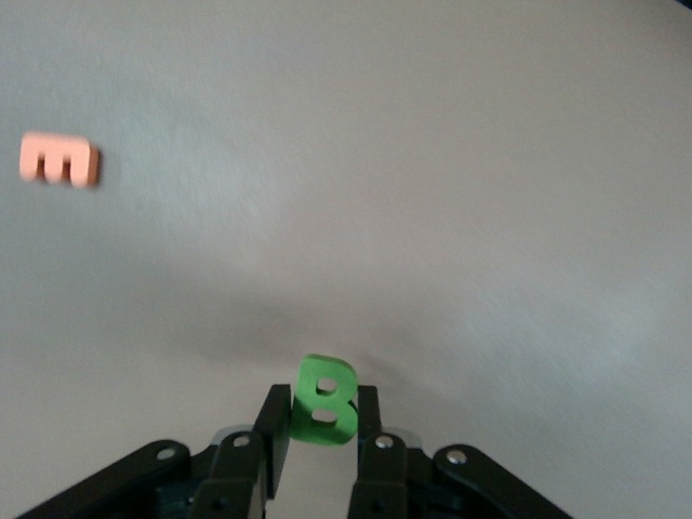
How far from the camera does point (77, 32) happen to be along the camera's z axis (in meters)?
0.195

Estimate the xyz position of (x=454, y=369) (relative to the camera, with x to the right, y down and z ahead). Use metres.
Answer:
(0.052, 0.052, 0.208)

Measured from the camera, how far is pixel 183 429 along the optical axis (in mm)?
202

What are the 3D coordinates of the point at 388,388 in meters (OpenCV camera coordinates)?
(0.019, 0.062, 0.207)

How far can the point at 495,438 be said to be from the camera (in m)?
0.211

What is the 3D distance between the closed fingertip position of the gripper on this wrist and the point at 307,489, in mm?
66

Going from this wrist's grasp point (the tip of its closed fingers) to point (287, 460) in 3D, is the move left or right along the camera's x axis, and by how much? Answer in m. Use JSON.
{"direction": "left", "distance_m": 0.020}

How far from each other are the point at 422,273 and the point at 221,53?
0.143 meters

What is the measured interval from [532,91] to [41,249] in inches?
9.83

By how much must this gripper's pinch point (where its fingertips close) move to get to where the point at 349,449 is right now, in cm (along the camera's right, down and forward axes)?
(1.0, 2.9, 4.2)

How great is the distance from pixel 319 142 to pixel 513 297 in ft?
0.402

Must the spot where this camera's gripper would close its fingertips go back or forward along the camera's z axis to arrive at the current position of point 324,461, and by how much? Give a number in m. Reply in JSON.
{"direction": "forward", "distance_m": 0.042}

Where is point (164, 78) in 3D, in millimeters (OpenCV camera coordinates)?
(-88, -88, 197)

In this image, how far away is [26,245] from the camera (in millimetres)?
196

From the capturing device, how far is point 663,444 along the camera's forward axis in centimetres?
21.6

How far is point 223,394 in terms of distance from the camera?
0.203 meters

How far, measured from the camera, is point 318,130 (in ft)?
0.662

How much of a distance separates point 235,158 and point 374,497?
162mm

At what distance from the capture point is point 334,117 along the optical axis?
202mm

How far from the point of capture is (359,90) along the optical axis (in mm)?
202

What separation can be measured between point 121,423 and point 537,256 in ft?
0.722

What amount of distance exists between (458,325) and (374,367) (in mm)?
46
